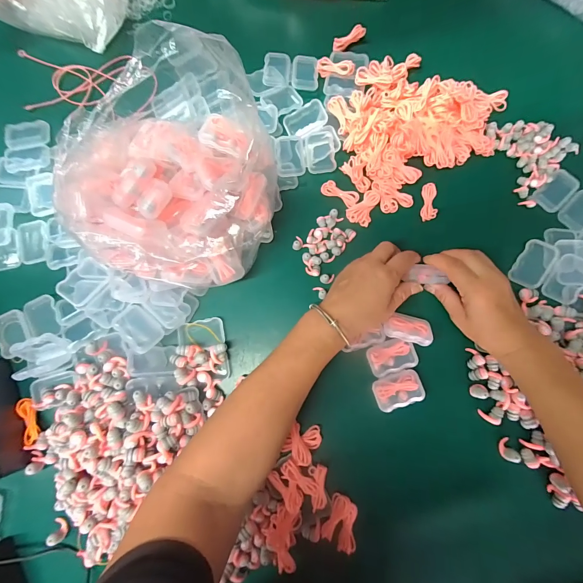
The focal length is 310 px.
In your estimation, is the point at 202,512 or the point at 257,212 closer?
the point at 202,512

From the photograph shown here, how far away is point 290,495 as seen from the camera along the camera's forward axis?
0.328m

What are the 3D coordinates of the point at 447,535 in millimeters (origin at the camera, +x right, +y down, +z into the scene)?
(180, 282, 353)

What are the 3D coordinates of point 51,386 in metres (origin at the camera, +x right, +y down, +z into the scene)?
(-0.295, 0.117, 0.376)

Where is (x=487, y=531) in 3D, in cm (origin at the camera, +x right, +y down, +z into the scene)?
(22.4, 27.5, 34.9)

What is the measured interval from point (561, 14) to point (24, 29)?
77.8 centimetres

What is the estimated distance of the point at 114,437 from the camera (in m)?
0.314

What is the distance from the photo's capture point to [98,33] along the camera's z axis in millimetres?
418

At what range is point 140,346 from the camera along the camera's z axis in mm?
346

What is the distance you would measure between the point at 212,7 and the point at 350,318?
556 mm

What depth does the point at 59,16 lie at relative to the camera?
1.331ft

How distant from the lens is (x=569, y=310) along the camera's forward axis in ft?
1.179

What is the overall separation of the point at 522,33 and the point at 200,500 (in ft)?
2.370

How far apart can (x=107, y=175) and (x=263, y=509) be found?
1.281ft

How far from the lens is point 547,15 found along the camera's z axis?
17.58 inches

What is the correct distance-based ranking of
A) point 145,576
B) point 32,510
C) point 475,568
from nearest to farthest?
point 145,576
point 475,568
point 32,510

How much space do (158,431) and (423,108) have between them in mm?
498

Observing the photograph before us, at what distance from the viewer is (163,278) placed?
33.8cm

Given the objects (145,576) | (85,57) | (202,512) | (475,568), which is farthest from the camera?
(85,57)

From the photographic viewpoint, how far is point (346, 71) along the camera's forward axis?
1.367 feet

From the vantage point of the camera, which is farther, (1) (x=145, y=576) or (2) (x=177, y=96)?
(2) (x=177, y=96)

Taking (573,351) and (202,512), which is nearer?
(202,512)

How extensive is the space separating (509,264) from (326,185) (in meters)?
0.256
